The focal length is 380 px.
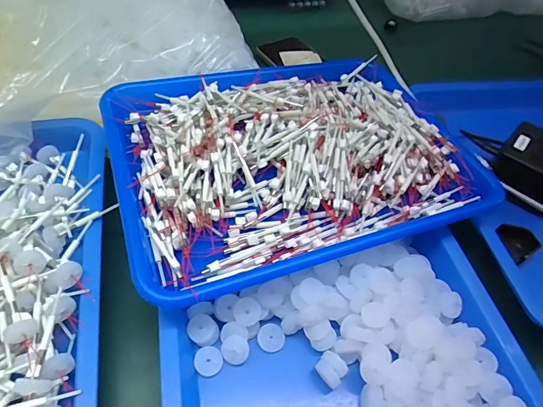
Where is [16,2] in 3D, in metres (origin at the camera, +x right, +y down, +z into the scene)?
(-0.269, -0.212, 0.388)

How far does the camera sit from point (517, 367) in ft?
0.933

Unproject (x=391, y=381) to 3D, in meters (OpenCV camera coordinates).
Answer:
(0.086, 0.128, 0.278)

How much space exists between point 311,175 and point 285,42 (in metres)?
0.325

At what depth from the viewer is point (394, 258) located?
1.089ft

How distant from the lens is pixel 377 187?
13.76 inches

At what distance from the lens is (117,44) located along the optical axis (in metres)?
0.413

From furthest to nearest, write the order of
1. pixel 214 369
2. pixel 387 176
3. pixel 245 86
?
pixel 245 86 → pixel 387 176 → pixel 214 369

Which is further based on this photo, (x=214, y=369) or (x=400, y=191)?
(x=400, y=191)

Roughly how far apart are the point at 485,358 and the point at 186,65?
0.381 m

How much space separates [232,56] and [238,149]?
0.149 meters

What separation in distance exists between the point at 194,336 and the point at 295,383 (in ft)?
0.282

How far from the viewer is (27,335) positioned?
0.811 ft

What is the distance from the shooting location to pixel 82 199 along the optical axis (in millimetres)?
338

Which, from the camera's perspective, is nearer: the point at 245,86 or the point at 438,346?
the point at 438,346

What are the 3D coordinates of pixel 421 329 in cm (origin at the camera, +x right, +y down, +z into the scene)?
(11.5, 9.7, 30.0)

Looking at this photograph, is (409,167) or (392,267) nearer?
(392,267)

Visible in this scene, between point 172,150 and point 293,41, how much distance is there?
340 mm

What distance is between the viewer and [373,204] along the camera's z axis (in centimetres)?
34.6

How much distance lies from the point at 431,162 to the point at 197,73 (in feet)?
0.847

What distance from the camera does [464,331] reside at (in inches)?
12.22

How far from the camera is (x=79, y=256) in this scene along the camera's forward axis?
0.303m

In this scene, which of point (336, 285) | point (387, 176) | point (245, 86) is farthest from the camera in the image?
point (245, 86)
